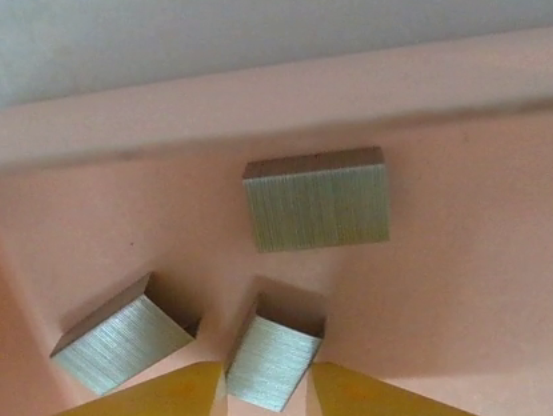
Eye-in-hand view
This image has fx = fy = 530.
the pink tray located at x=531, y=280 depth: 0.082 meters
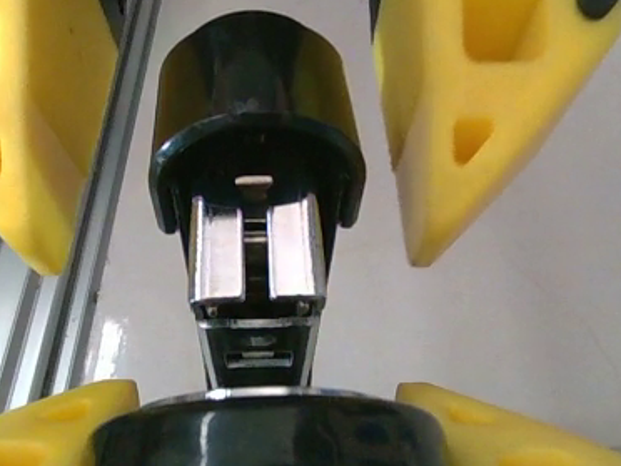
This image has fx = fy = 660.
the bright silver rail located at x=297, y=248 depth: 0.074 meters
